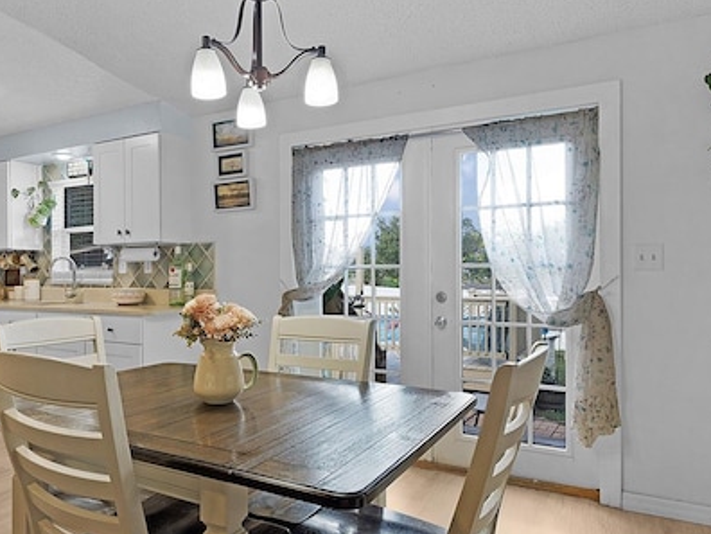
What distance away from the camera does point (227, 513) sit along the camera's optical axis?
1110mm

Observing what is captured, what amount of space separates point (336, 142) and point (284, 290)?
100 cm

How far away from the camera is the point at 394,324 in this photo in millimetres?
3563

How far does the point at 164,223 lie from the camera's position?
155 inches

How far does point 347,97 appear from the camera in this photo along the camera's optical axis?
3.61 meters

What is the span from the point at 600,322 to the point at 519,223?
634mm

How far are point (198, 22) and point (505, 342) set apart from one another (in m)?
2.44

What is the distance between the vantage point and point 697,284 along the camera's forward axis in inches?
110

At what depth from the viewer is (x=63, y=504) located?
113cm

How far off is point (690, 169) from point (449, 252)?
1.18 meters

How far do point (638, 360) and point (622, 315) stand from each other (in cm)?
22

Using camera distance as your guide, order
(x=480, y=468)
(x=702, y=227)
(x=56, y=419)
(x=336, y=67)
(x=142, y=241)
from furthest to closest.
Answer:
(x=142, y=241), (x=336, y=67), (x=702, y=227), (x=56, y=419), (x=480, y=468)

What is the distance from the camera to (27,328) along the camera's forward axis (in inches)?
74.4

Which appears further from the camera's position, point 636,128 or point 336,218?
point 336,218

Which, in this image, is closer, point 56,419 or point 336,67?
point 56,419

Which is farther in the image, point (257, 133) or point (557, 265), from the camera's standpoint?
point (257, 133)

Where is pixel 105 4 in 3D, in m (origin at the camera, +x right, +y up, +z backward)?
(-1.38, 1.44, -3.07)

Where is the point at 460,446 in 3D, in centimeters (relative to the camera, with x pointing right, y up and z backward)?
(59, -103, -334)

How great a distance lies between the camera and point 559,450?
3.14 metres

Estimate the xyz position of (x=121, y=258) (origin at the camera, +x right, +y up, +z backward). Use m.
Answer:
(-1.94, 0.07, -4.58)

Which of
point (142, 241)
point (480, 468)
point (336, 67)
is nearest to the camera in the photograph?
point (480, 468)

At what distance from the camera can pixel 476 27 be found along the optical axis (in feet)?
9.94

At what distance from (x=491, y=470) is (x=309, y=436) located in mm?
422
